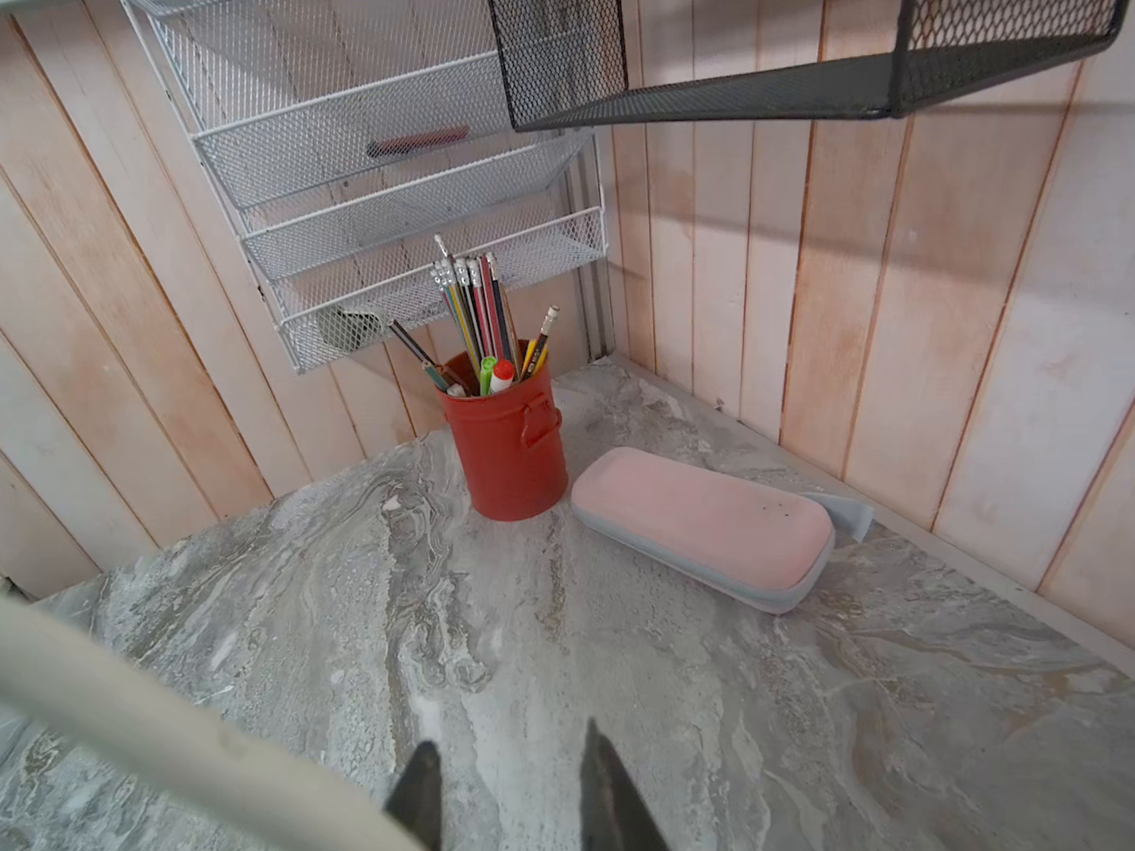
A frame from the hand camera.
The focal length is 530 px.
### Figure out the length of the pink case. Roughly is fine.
17 centimetres

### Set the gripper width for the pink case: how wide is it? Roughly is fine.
7 centimetres

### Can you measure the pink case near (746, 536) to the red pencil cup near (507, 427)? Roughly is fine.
18 centimetres

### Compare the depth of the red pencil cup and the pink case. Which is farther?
the red pencil cup

